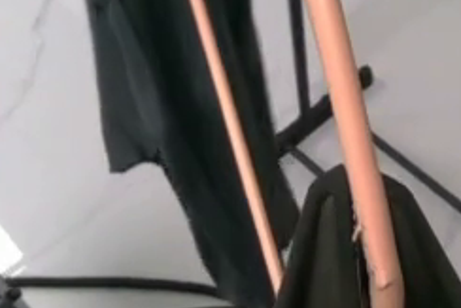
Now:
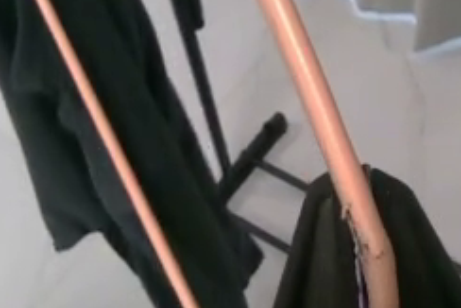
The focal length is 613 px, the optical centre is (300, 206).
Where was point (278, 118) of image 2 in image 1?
[365, 71]
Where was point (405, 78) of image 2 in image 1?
out of view
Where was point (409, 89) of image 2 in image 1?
out of view
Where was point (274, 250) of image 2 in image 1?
hidden
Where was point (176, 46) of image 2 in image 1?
out of view
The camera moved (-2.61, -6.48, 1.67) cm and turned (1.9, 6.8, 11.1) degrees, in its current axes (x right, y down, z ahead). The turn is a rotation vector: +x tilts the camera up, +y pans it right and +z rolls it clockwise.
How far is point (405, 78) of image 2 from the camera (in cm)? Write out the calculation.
In image 1: out of view, so can't triangulate
Estimated depth ≈ 146.6 cm
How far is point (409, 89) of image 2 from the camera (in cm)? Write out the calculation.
In image 1: out of view, so can't triangulate
Estimated depth ≈ 145.0 cm
